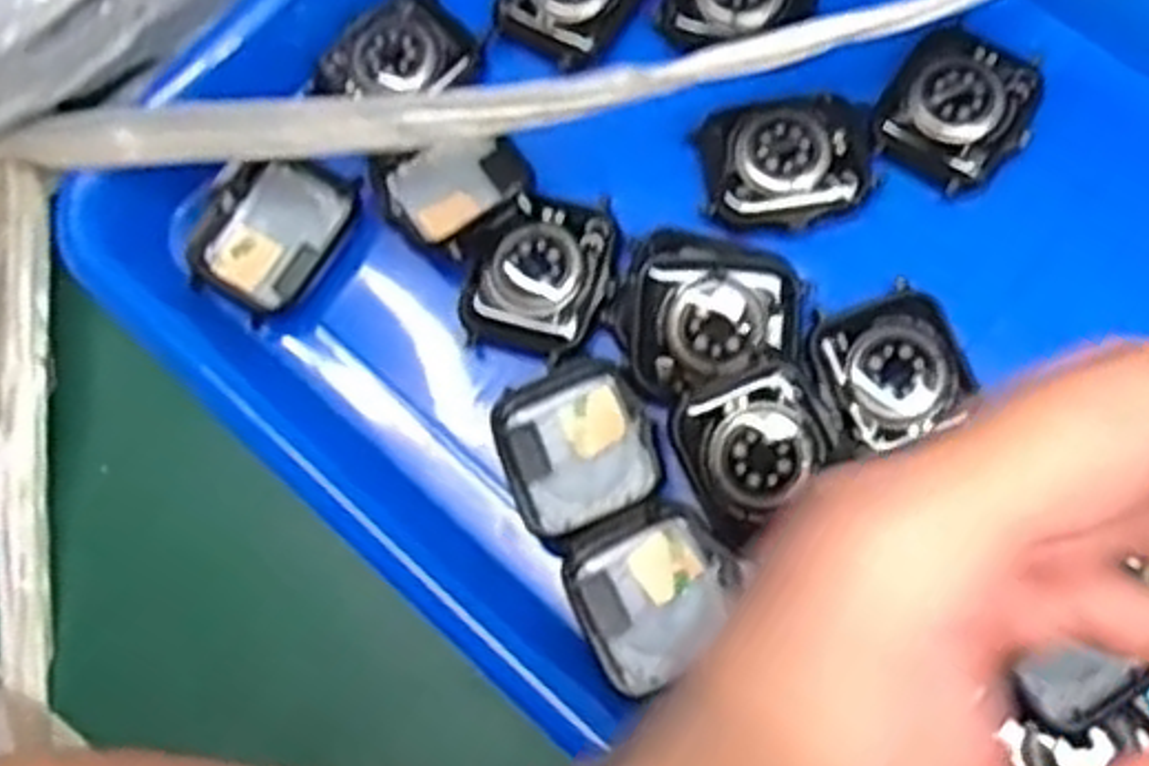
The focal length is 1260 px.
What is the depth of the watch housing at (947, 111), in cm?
34.2
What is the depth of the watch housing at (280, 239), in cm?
34.8
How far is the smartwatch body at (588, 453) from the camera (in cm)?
32.3
